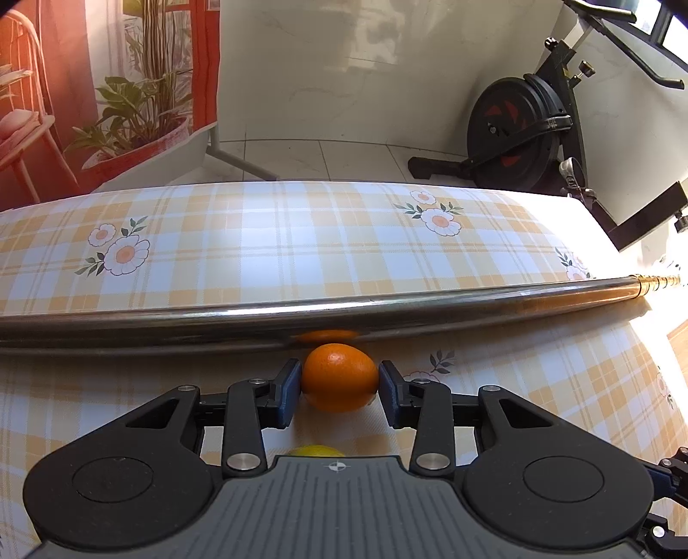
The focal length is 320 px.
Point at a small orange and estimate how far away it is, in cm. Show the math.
Pixel: (340, 379)
Endpoints: (339, 343), (339, 412)
Apparent span = 412 - 343 = 69 px
Actual span: about 3.2 cm
Depth = focal length * actual span / apparent span = 320 * 3.2 / 69 = 14.8 cm
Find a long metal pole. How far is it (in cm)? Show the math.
Pixel: (371, 317)
Endpoints: (339, 298), (341, 339)
Apparent span = sqrt((341 - 339)^2 + (339 - 298)^2) = 41 px
Actual span: about 2.3 cm
Depth = focal length * actual span / apparent span = 320 * 2.3 / 41 = 18.0 cm
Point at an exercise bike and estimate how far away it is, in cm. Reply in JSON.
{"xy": [521, 121], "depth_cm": 83.8}
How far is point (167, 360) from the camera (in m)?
0.17
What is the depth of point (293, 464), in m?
0.06
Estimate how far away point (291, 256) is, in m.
0.23
